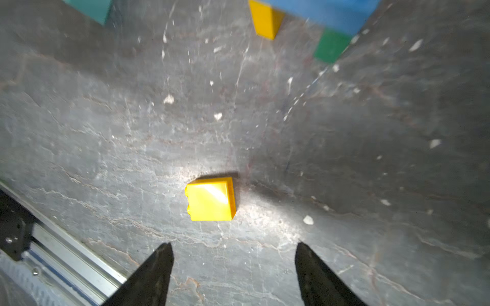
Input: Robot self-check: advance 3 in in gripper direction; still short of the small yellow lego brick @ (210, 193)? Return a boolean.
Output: False
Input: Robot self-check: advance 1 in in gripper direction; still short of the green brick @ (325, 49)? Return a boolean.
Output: True
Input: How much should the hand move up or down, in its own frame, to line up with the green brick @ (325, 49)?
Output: 3.7 in up
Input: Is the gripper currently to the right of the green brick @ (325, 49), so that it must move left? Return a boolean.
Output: False
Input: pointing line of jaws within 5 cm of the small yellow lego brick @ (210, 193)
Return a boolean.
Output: True
